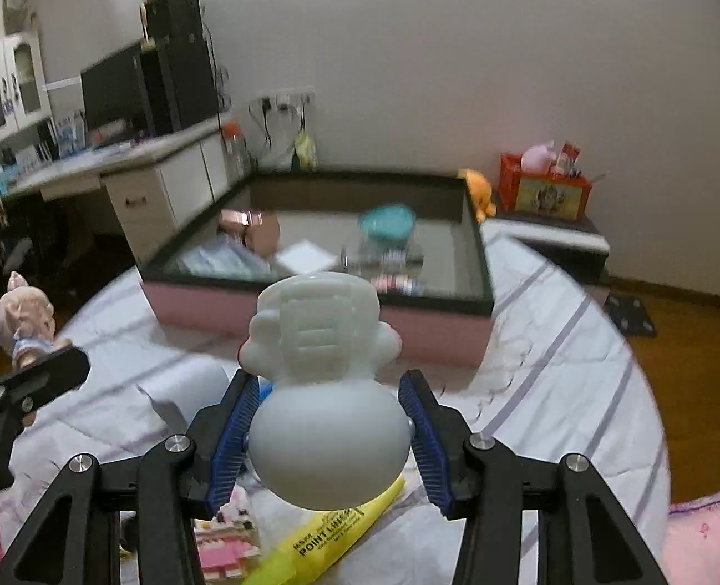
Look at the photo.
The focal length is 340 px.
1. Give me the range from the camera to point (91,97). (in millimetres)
1058 mm
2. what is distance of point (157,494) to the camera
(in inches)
2.0 in
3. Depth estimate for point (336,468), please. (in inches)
3.1 in
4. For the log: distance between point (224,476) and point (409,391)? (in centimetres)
6.4 cm
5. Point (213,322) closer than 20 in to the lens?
yep
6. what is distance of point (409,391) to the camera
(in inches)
4.3 in
